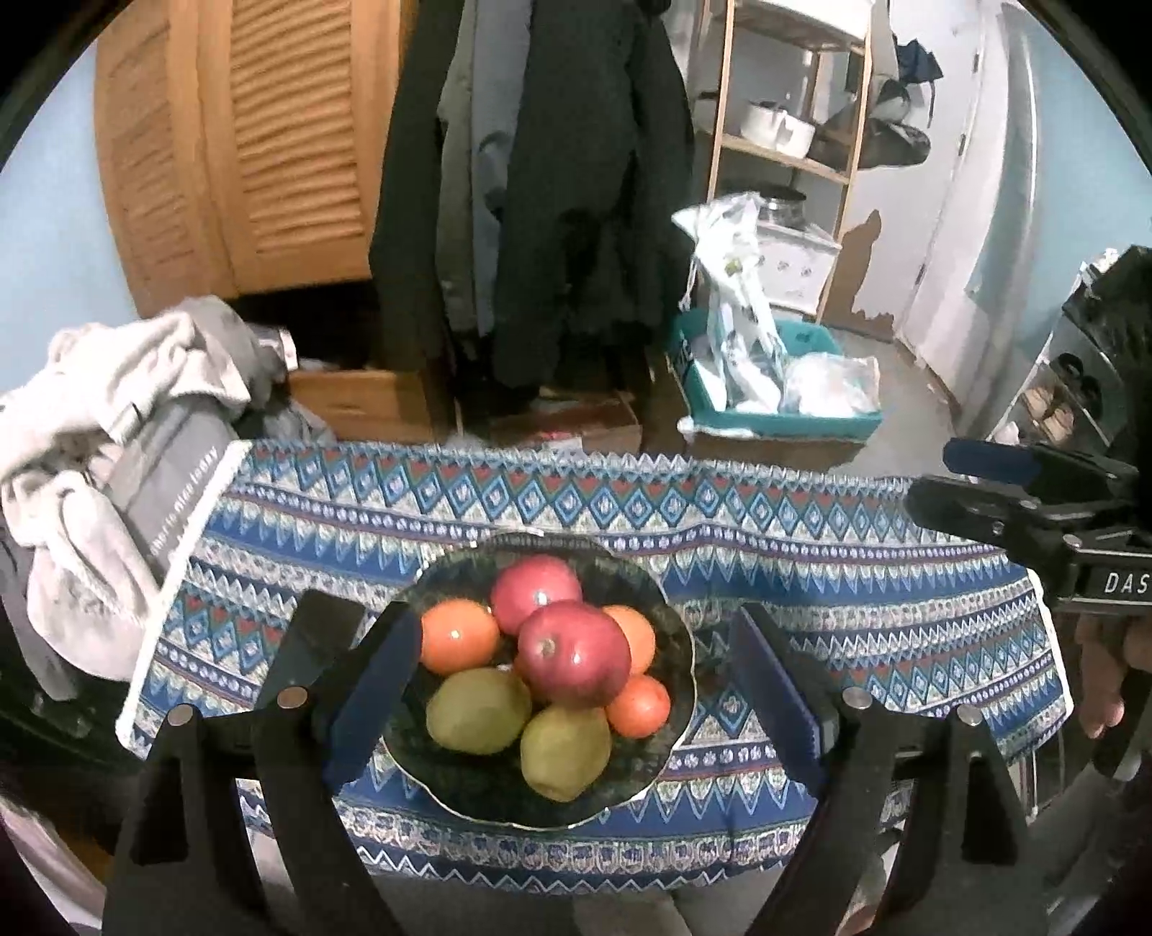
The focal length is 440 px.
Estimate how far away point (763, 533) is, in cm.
43.1
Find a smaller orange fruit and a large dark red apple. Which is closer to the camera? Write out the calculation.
Smaller orange fruit: at (638, 713), depth ~ 27.8 cm
Large dark red apple: at (574, 651), depth ~ 25.0 cm
Compare the depths: 25.0 < 27.8
Answer: large dark red apple
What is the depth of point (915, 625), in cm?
37.6
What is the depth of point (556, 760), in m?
0.245
